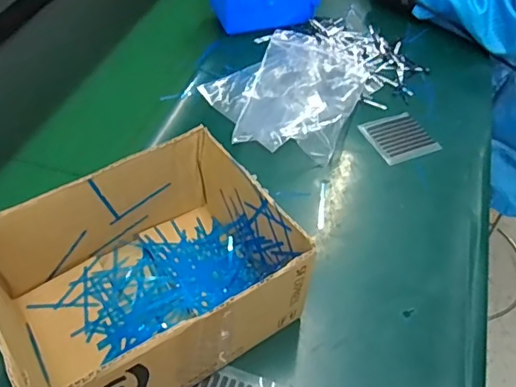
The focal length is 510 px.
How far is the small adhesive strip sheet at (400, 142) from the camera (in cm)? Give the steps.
Endpoints: (358, 126), (441, 148)
Actual size ≈ 9.7 cm
Size in pixels = sqrt((441 - 358)^2 + (148 - 126)^2) = 86 px
Depth = focal length * actual size / size in pixels = 510 * 9.7 / 86 = 57.5 cm
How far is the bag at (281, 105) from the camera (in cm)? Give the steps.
Endpoints: (199, 86), (346, 121)
Actual size ≈ 18.1 cm
Size in pixels = sqrt((346 - 199)^2 + (121 - 86)^2) = 151 px
Depth = focal length * actual size / size in pixels = 510 * 18.1 / 151 = 61.1 cm
